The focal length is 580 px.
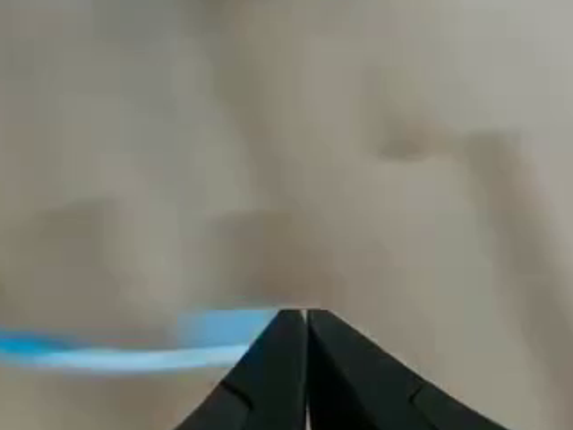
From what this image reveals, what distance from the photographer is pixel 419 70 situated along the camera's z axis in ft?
0.648

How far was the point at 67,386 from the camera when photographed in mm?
176

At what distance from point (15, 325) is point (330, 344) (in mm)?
129

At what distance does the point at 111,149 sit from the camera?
18.7 cm

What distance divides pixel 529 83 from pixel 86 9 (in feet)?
0.489

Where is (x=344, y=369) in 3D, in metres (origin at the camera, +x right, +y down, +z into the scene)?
(0.008, 0.021, 0.079)

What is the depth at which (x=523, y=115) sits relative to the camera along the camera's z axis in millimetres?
198

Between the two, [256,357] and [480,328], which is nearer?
[256,357]

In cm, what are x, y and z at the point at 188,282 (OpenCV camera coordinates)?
(-3.1, 2.1, 18.3)

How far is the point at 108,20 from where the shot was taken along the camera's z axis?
0.633 ft

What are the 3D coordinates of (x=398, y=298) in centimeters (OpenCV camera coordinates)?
(3.5, 2.7, 18.6)

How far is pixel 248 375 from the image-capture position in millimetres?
76

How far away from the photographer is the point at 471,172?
0.636 feet

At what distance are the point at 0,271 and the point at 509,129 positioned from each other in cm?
17.1

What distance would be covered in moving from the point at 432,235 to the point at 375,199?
0.022m

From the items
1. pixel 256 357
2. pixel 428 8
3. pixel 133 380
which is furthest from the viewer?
pixel 428 8

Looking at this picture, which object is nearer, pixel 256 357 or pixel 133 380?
pixel 256 357

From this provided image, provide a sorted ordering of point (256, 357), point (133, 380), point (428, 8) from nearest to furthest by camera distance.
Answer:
point (256, 357) → point (133, 380) → point (428, 8)

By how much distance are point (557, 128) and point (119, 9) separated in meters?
0.151

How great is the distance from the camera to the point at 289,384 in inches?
2.90

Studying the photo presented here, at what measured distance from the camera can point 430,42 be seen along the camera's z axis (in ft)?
0.653

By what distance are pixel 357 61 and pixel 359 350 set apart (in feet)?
0.432

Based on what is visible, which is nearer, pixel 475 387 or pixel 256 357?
pixel 256 357
